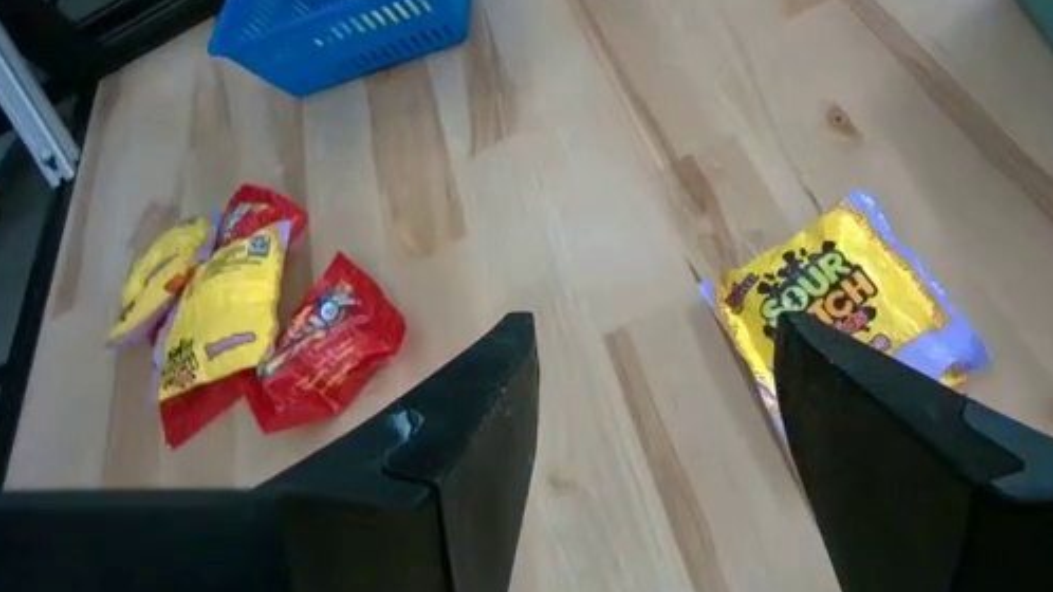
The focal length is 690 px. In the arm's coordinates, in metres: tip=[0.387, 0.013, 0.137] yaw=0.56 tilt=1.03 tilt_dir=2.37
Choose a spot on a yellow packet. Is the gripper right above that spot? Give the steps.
Yellow packet: pixel (846, 305)
Spot straight below the gripper: (808, 534)
Gap right in the image ≈ 0.026 m
Gap up in the image ≈ 0.065 m
Image right, in the arm's axes = (cos(yaw), sin(yaw)) = (cos(0.56), sin(0.56)) = (0.847, 0.531)
Image up, in the arm's axes = (-sin(yaw), cos(yaw)) = (-0.531, 0.847)
Move = gap right × image right + gap up × image up = 0.026 × (0.847, 0.531) + 0.065 × (-0.531, 0.847) = (-0.012, 0.069) m
Target = tip + move = (0.387, 0.013) + (-0.012, 0.069) = (0.375, 0.082) m
Length of the move = √((-0.012)² + 0.069²) = 0.070 m
Lined up (within 0.02 m)? 0.070 ≥ 0.02, so no
